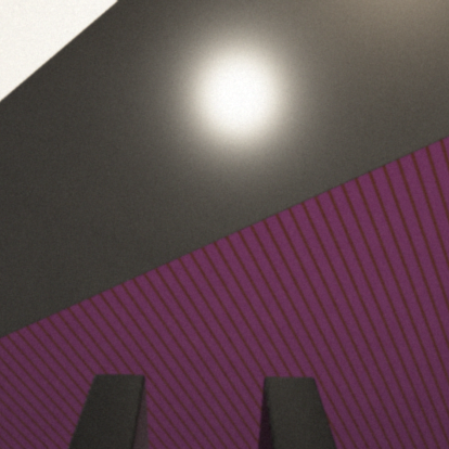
Figure out the three-component gripper-frame offset to point (388, 68). In cm, please.
=> Right 13.9 cm / up 0.4 cm / forward 36.6 cm
How far is point (217, 88) laterally from where the fingertips are? In cm, please.
=> Right 0.6 cm
Tell me the sideways distance I'd have to cover to line up with point (100, 203). In cm, please.
=> Left 9.7 cm
